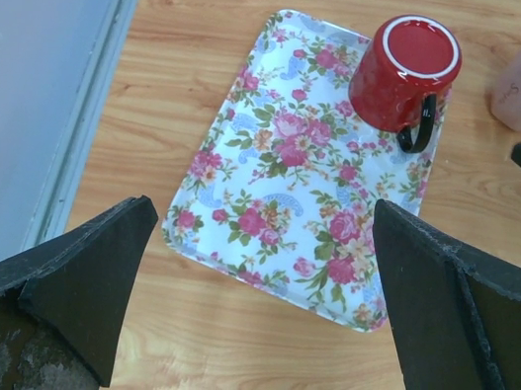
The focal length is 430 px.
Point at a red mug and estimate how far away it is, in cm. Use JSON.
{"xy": [409, 66], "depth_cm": 37.3}
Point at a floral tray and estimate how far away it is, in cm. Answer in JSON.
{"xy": [296, 167], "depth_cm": 42.3}
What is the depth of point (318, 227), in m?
0.401
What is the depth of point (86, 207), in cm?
40.0
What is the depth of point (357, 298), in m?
0.377
